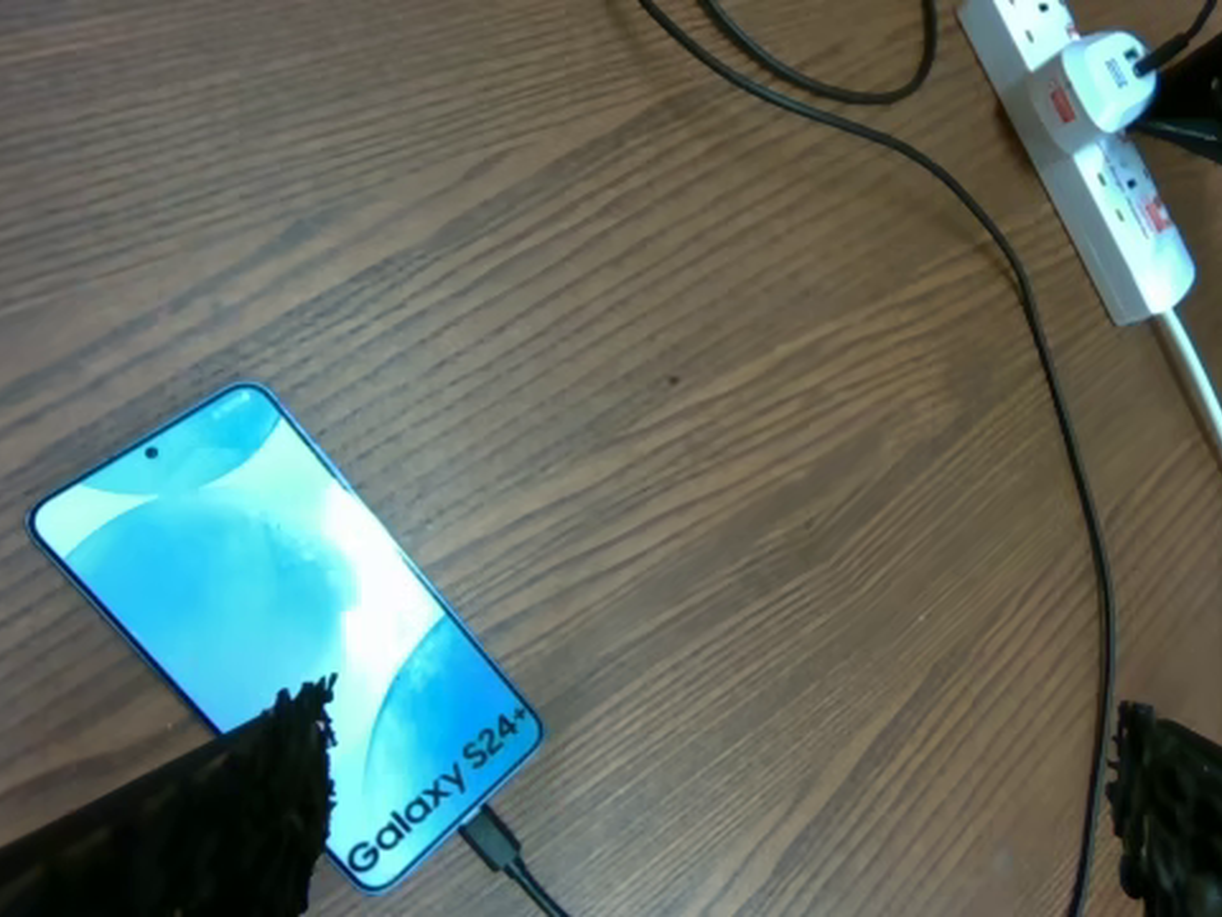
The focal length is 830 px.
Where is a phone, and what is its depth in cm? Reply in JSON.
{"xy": [215, 538], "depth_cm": 25.4}
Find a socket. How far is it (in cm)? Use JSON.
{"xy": [1126, 199], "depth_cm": 45.7}
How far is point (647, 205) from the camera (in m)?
0.350
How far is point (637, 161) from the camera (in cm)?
35.1
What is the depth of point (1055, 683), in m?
0.415
